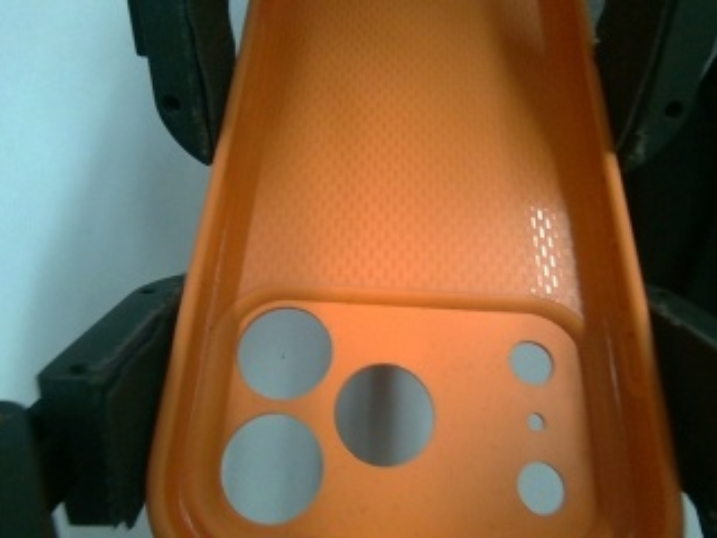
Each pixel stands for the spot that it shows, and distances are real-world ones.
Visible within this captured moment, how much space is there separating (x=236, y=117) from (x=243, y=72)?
1.0 centimetres

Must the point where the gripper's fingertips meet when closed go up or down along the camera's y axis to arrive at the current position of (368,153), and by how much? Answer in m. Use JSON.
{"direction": "up", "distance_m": 0.030}

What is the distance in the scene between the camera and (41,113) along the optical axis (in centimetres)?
20.3

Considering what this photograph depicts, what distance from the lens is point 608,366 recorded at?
7.6 cm

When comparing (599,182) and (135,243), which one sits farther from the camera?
(135,243)

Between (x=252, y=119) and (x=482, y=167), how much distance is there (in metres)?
0.04

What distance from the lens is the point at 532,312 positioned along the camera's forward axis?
0.269 ft

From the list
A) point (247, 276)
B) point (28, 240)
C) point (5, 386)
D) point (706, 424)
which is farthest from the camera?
point (28, 240)

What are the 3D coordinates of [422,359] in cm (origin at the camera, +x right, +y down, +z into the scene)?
(1.0, 1.5, 7.8)

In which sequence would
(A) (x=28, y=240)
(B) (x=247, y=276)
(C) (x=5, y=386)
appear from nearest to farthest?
1. (B) (x=247, y=276)
2. (C) (x=5, y=386)
3. (A) (x=28, y=240)

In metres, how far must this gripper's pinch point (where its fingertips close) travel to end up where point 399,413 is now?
0.07

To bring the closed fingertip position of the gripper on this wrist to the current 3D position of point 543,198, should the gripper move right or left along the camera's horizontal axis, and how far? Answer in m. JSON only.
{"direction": "right", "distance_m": 0.026}

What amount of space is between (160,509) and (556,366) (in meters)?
0.06

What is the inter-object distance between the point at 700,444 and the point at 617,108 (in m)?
0.06

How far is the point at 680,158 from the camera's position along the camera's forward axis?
0.31 m

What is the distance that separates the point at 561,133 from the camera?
0.10 meters

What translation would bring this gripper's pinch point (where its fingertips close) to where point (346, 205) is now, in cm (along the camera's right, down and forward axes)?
(-1.0, -1.9, -2.4)

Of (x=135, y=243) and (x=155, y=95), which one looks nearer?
(x=155, y=95)

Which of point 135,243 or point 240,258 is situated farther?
point 135,243

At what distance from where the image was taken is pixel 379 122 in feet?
0.32

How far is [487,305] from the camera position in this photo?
8.2 centimetres

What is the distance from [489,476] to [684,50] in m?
0.07

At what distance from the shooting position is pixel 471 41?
10.5cm

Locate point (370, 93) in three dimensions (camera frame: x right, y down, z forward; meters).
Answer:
(0.002, -0.036, 0.099)

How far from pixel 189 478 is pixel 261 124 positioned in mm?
64

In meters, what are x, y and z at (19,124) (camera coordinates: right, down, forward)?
(-0.142, -0.060, 0.200)

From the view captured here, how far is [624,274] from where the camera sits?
0.07 m
